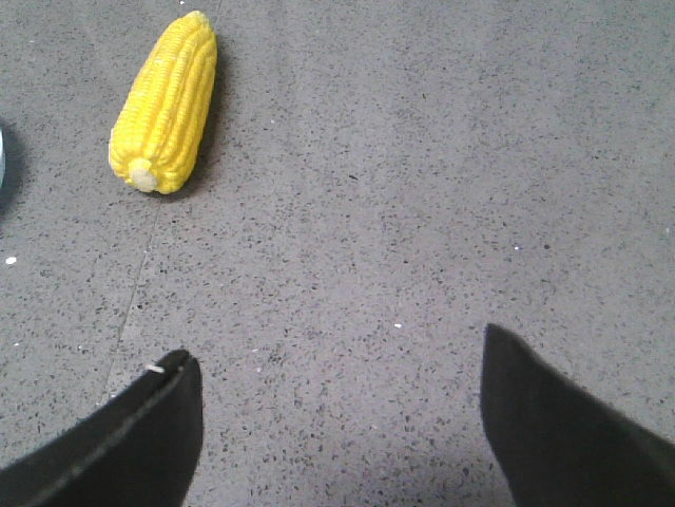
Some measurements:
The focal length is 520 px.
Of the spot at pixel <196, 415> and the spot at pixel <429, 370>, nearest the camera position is the spot at pixel <196, 415>.
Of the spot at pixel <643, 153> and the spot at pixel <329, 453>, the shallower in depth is the spot at pixel <329, 453>.
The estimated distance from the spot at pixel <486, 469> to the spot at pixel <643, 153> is 23.7 centimetres.
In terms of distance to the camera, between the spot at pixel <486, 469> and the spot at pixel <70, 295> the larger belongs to the spot at pixel <70, 295>.
